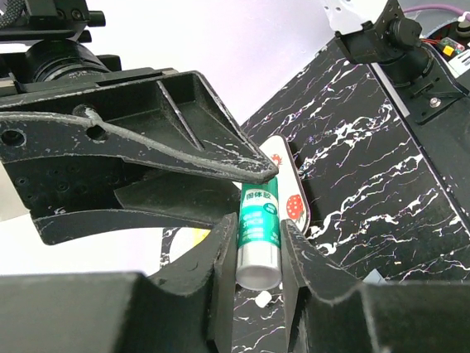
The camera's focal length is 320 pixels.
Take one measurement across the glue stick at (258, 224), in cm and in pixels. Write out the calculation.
Actual size ≈ 4.5 cm
Edges: (258, 186), (258, 290)
Size in the image = 290 − 186 = 104 px
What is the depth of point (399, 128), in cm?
49.4
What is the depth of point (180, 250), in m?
0.63
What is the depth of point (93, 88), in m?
0.15
